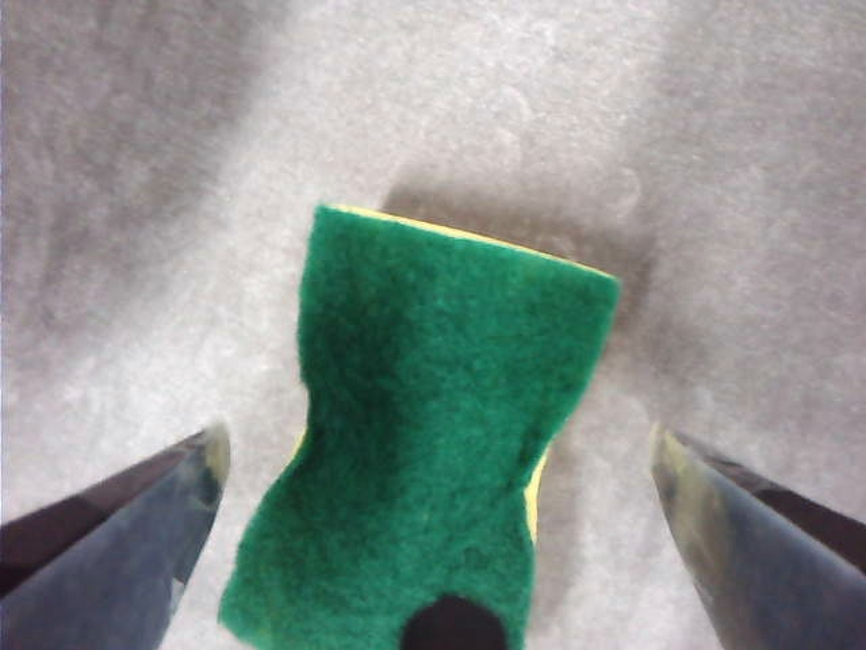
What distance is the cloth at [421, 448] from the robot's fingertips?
approximately 0.7 cm
